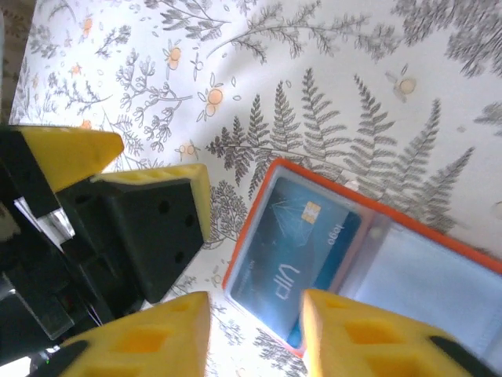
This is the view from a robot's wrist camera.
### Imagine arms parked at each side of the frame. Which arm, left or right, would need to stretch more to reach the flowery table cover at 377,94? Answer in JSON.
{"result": "left"}

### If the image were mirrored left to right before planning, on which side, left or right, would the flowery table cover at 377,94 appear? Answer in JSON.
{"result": "left"}

